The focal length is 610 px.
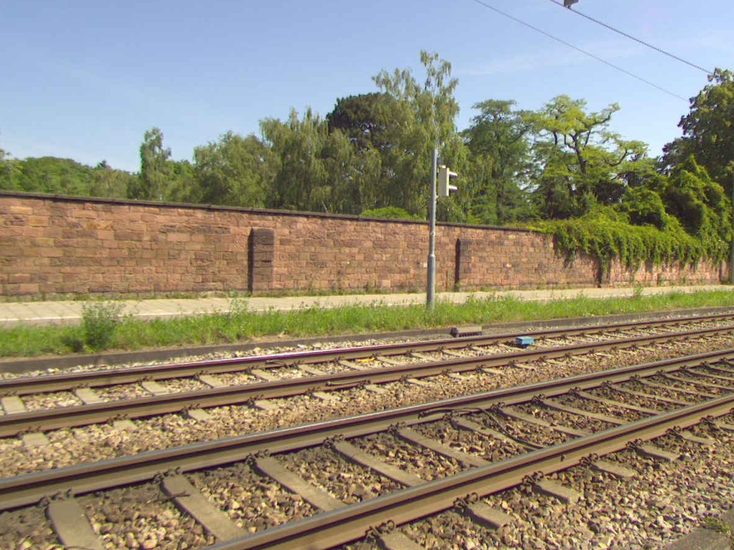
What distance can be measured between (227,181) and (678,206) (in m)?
43.4

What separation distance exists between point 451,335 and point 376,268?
672 centimetres

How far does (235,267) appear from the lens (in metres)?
14.9

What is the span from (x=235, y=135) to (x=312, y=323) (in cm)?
6558

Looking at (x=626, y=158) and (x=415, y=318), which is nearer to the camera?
(x=415, y=318)

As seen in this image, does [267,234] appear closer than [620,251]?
Yes

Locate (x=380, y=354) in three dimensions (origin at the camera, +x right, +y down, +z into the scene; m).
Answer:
(0.21, 1.13, 9.04)

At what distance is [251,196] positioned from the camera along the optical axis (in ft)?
205

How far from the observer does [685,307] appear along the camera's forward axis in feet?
52.9

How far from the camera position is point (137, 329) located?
8640mm

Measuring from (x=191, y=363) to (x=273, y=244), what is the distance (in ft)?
24.9

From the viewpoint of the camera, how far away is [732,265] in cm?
3204

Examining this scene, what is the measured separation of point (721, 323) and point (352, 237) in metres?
9.75

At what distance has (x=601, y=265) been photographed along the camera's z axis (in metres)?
23.4

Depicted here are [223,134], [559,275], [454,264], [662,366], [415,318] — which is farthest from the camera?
[223,134]

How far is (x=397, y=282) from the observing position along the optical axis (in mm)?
17751

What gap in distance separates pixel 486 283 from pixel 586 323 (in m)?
6.55

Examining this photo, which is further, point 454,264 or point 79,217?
point 454,264

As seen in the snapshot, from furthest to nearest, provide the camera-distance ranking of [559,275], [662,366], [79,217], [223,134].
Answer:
[223,134] → [559,275] → [79,217] → [662,366]

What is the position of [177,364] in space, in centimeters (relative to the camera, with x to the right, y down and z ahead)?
(-219, 100, 735)

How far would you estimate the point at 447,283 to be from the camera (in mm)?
18862

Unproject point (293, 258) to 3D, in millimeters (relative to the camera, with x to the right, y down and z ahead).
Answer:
(-1857, -394, 15762)

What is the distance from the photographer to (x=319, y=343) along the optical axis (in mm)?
9355
